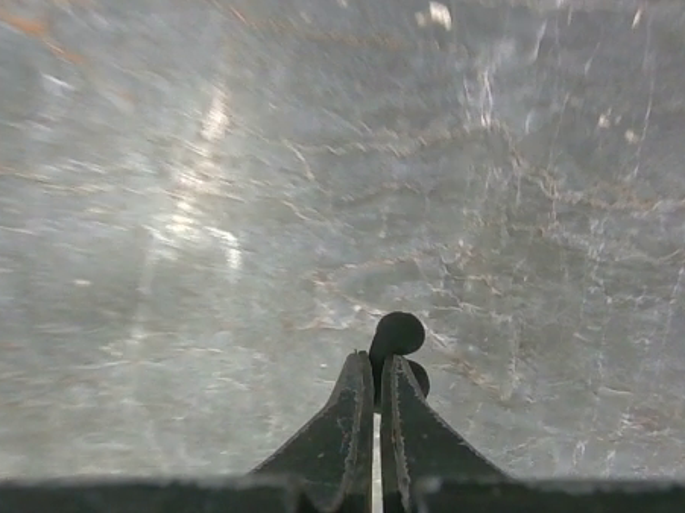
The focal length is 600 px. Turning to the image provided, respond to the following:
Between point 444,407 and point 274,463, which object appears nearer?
point 274,463

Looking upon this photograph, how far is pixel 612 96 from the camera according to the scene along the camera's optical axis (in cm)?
19.2

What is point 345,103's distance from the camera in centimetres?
20.1

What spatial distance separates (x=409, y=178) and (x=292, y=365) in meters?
0.08

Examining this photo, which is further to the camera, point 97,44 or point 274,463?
point 97,44

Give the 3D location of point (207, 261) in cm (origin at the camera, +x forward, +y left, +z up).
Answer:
(21.6, 4.8, -0.2)

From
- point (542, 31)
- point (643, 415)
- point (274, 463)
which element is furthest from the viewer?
point (643, 415)

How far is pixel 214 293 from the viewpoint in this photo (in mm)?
218

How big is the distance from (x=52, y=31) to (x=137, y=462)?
0.16 meters

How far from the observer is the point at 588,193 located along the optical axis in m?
0.20

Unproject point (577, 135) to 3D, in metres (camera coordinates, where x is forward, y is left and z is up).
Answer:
(0.195, -0.079, 0.040)

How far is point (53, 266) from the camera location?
22.2cm

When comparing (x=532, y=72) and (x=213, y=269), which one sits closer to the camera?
(x=532, y=72)

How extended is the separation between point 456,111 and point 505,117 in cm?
1.6

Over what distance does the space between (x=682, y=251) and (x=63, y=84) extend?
220 mm

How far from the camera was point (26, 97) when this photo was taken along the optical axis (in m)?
0.21

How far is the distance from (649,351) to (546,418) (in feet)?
0.15

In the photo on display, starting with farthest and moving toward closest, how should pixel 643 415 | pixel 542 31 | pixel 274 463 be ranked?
pixel 643 415 > pixel 542 31 > pixel 274 463

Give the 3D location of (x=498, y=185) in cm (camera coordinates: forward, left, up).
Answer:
(20.1, -5.4, 2.4)

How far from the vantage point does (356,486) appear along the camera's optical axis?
0.07 meters

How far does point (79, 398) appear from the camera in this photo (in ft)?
0.76

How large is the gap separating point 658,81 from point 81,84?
192 mm

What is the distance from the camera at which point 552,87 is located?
0.634 feet
